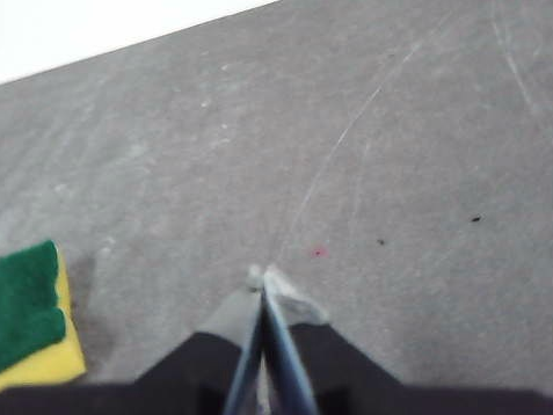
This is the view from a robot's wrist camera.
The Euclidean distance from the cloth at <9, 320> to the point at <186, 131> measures 25cm.
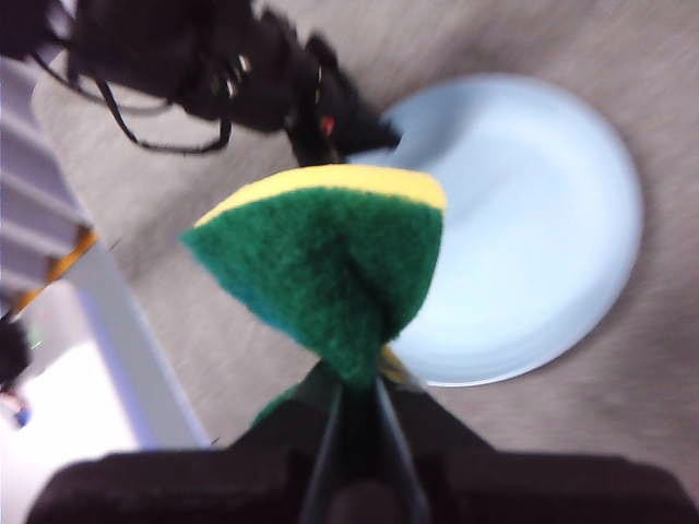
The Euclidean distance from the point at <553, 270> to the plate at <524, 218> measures 4cm.
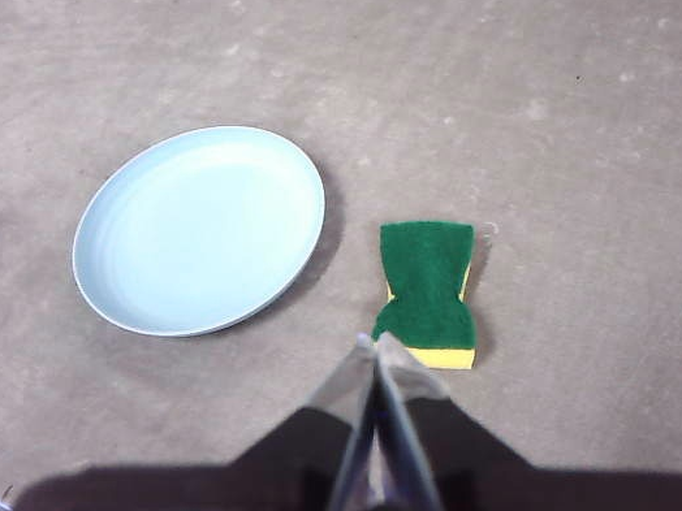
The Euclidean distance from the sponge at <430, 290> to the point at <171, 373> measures 19cm.
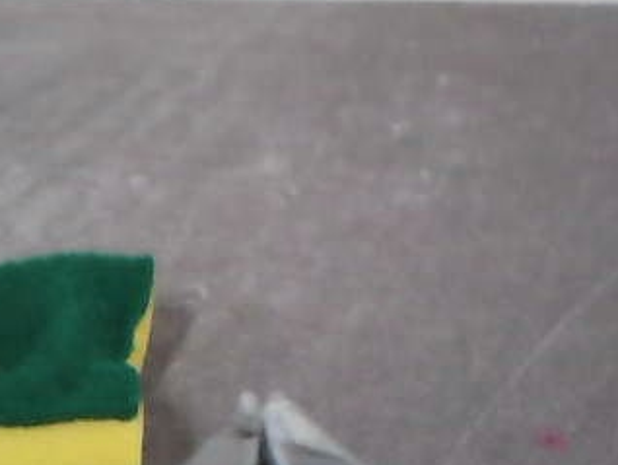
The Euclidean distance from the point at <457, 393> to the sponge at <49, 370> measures 15cm.
